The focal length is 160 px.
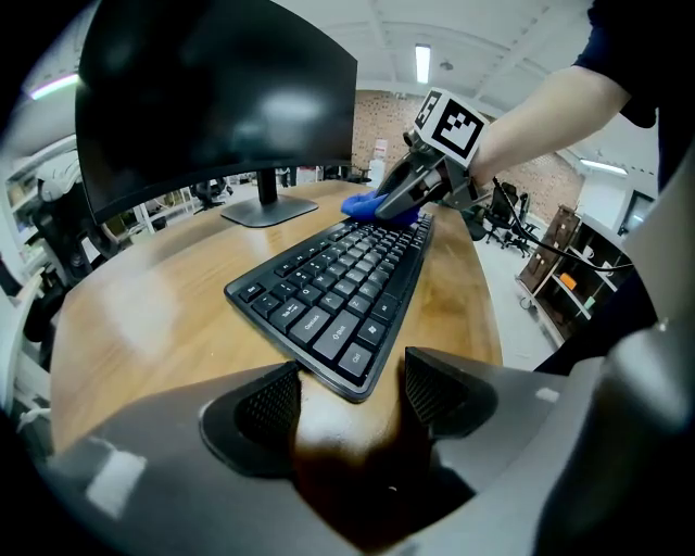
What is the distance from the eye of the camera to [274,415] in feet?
0.230

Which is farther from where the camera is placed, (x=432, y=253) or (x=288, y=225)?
(x=288, y=225)

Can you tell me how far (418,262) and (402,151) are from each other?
13.134 ft

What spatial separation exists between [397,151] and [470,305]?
4049 millimetres

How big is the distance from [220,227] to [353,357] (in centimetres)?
32.7

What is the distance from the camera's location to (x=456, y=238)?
32.5 cm

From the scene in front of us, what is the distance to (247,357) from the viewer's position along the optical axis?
0.102 meters

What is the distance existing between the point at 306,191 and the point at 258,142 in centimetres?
28.5

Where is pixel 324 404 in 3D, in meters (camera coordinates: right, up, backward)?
(-0.016, -0.082, -0.087)

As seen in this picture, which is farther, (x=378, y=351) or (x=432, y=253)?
(x=432, y=253)

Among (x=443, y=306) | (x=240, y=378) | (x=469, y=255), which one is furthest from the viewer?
(x=469, y=255)

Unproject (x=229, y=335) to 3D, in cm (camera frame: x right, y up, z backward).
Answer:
(-9.8, -5.0, -11.3)

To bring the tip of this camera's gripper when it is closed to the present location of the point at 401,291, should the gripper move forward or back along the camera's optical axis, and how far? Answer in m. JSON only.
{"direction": "forward", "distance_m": 0.041}

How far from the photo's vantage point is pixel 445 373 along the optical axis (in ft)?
0.222

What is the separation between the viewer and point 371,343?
0.107 m

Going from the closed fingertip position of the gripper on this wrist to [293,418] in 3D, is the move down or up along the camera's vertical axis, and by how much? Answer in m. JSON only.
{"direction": "down", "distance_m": 0.047}

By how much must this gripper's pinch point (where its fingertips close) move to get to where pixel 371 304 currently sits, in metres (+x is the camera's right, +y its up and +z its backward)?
(0.011, 0.028, -0.026)

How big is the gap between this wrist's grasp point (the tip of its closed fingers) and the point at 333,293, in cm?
5.0

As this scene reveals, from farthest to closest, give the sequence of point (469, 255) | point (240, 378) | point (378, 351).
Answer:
point (469, 255)
point (378, 351)
point (240, 378)

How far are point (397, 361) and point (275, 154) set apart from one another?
372 mm

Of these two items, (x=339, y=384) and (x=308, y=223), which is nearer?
(x=339, y=384)

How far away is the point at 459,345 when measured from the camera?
0.412 feet

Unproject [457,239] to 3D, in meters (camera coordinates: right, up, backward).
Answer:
(0.239, 0.077, -0.320)

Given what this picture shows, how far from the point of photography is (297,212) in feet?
1.053

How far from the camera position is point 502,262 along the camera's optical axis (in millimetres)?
1930

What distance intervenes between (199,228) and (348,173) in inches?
113.52

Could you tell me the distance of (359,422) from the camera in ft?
0.262
